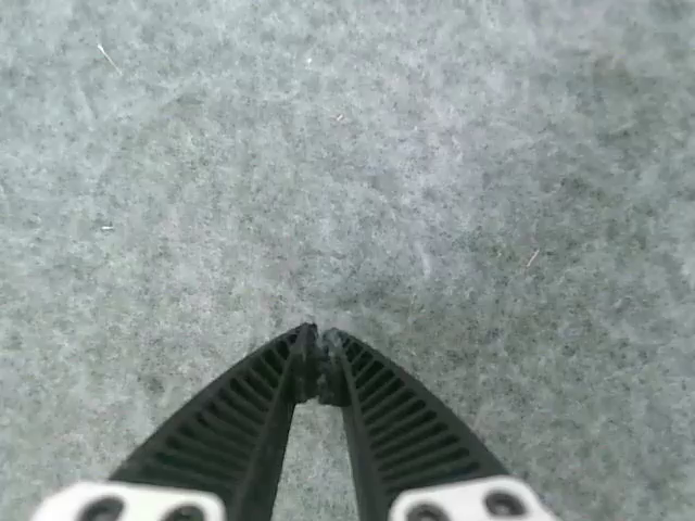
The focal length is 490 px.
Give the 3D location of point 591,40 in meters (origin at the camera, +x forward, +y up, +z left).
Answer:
(0.144, 0.065, -0.068)

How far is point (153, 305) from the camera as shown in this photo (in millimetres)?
142

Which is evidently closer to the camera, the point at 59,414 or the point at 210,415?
the point at 210,415

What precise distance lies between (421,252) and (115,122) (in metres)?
0.101

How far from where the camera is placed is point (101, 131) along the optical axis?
0.150 meters

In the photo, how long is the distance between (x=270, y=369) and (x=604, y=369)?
0.287 ft

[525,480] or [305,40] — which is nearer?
[525,480]

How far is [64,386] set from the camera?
5.53 inches

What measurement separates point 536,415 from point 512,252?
1.73 inches

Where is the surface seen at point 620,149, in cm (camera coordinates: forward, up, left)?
(13.9, 3.2, -7.4)

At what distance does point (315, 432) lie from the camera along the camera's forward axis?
13.0 cm

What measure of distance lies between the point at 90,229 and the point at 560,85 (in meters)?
0.144

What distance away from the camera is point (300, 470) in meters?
0.129

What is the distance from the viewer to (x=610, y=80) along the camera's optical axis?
142mm

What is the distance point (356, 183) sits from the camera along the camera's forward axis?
14.2 cm

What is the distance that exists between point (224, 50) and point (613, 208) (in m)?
0.124

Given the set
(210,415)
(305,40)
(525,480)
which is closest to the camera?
(210,415)

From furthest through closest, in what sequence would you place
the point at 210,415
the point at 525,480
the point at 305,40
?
the point at 305,40 > the point at 525,480 > the point at 210,415

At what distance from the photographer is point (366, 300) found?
0.137 meters

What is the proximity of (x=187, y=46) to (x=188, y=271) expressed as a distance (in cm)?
7.0

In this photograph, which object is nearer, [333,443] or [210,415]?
[210,415]

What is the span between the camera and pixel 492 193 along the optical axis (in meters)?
0.139

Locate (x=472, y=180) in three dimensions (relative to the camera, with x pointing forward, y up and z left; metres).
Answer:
(0.140, 0.023, -0.033)
